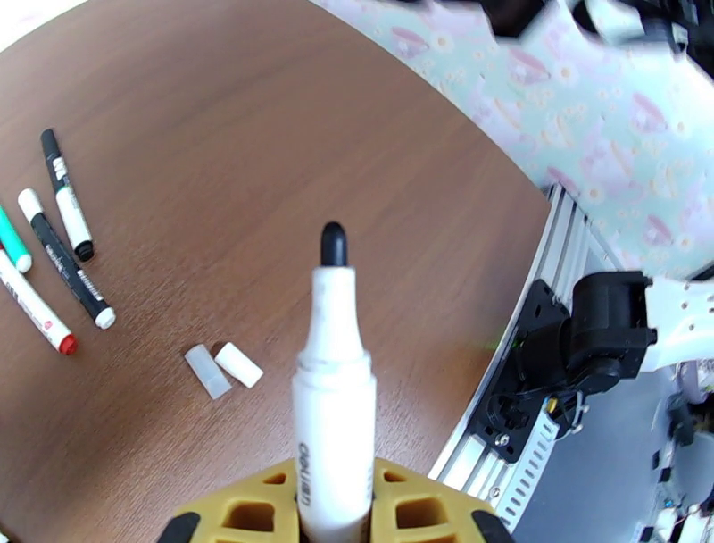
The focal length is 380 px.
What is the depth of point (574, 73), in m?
0.370
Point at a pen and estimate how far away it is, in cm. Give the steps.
Location: (333, 381)
Edges: (293, 382), (375, 382)
Size in the image = 375 - 293 = 82 px
True size ≈ 1.3 cm
Distance = focal length · true size / size in the image = 380 · 1.3 / 82 = 6.0 cm
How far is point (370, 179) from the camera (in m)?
0.347
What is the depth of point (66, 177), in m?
0.233
